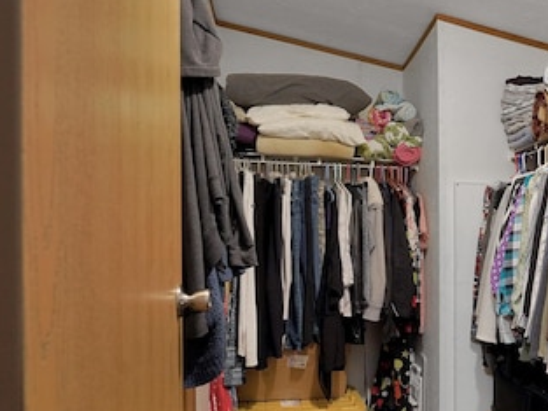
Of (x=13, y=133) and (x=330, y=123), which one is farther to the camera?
(x=330, y=123)

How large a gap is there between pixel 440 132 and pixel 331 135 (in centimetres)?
53

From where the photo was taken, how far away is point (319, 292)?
2.17 m

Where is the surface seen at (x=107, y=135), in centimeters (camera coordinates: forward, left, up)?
(53, 15, 6)

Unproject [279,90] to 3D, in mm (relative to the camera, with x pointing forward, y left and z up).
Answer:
(2510, -60, 566)

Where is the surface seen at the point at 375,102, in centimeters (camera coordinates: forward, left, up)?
(272, -60, 59)

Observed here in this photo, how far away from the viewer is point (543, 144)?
6.37 ft

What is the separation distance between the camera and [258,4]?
2.57 meters

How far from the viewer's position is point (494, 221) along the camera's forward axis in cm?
194

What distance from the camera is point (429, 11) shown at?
223cm

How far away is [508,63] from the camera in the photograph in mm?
2245

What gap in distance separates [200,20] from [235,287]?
118cm

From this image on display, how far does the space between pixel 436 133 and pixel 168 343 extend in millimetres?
1827

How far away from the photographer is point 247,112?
99.0 inches

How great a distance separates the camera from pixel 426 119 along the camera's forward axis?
242cm

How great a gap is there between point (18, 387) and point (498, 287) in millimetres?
1820

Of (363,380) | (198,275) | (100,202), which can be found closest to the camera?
(100,202)

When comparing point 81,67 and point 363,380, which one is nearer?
point 81,67

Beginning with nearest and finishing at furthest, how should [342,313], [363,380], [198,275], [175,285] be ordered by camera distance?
1. [175,285]
2. [198,275]
3. [342,313]
4. [363,380]

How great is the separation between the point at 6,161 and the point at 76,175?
0.11 meters

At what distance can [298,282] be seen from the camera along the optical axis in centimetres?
217

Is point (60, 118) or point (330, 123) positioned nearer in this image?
point (60, 118)

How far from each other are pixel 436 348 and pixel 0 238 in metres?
2.10
